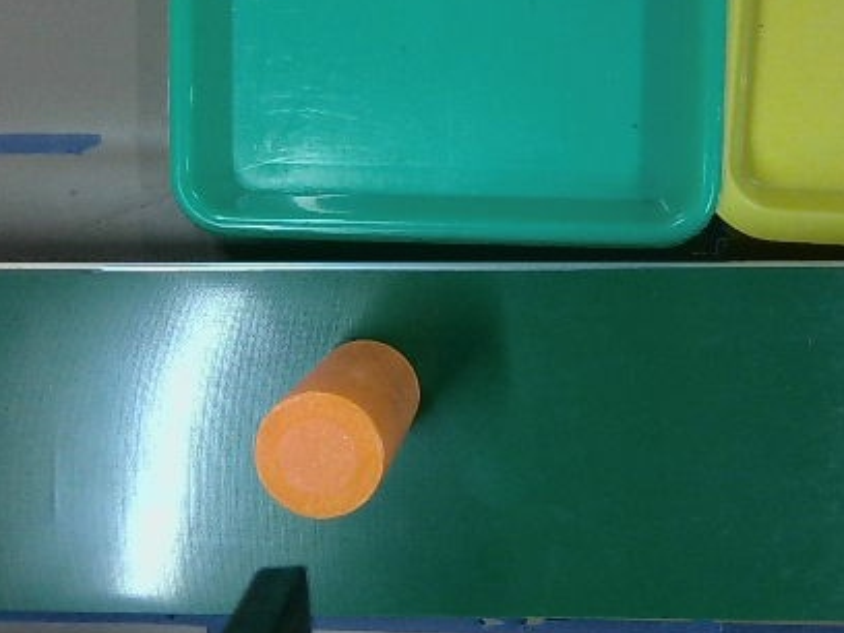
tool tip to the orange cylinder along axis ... 140 millimetres
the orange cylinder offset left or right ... Left 75 millimetres
